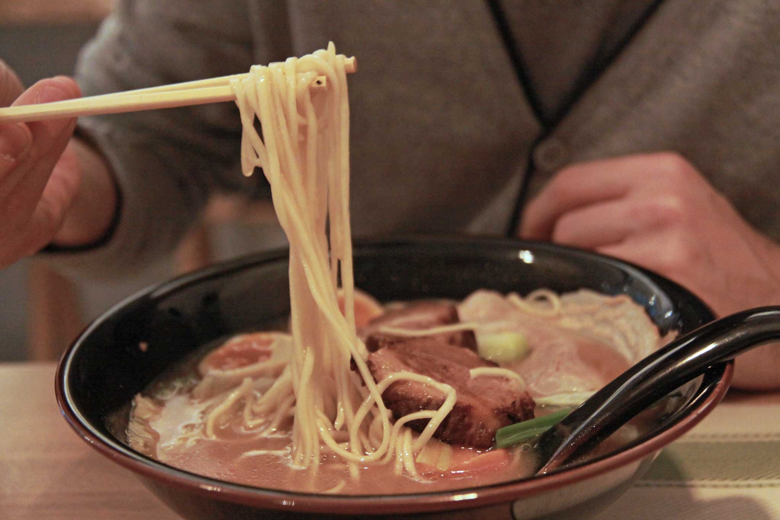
1. The green onion piece at pixel column 527, row 429 and the seared pork belly slice at pixel column 452, row 371: distance in cm? Format: JSON
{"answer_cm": 3.5}
